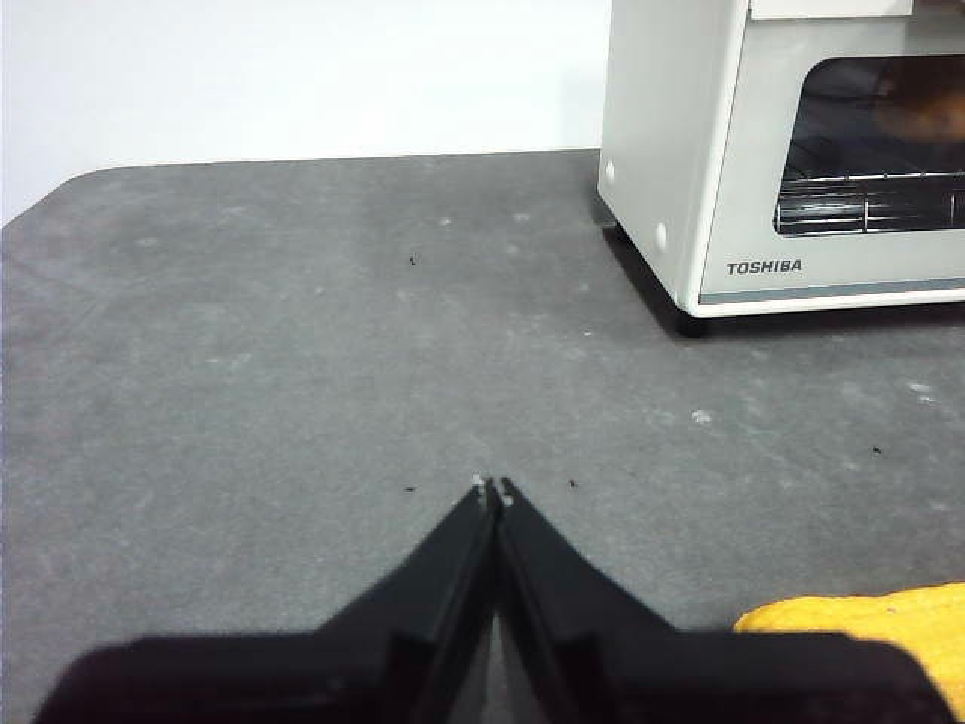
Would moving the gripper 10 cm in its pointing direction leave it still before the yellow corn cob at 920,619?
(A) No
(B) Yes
(A) No
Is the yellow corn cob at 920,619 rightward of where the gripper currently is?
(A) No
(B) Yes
(B) Yes
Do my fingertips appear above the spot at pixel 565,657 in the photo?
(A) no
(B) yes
(B) yes
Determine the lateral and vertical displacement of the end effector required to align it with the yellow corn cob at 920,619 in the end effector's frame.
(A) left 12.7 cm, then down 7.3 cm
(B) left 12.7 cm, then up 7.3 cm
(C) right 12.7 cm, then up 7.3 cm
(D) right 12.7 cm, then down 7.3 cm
(D) right 12.7 cm, then down 7.3 cm
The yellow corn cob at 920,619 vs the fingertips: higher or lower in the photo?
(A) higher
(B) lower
(B) lower
